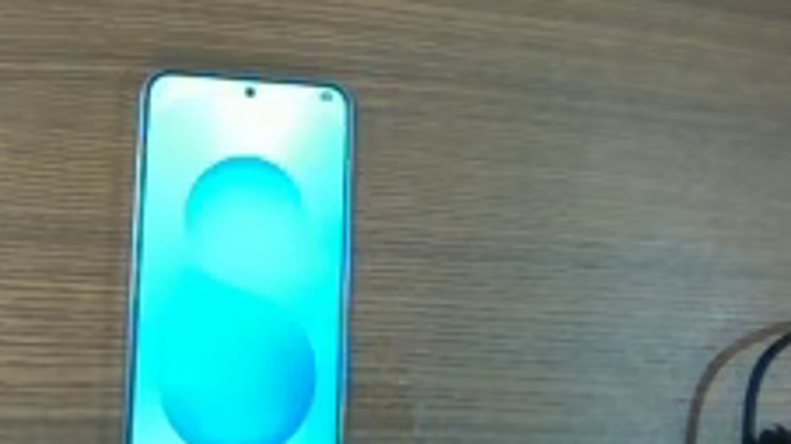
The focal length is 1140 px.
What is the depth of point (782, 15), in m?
0.443
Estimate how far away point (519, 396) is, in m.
0.392
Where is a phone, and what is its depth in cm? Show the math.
Pixel: (243, 228)
Edges: (129, 307), (343, 314)
Size in pixels = √((343 − 129)² + (314 − 307)²) = 214 px
Physical size ≈ 6.9 cm
Distance = focal length × physical size / size in pixels = 1140 × 6.9 / 214 = 36.8 cm
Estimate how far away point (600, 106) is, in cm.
41.5
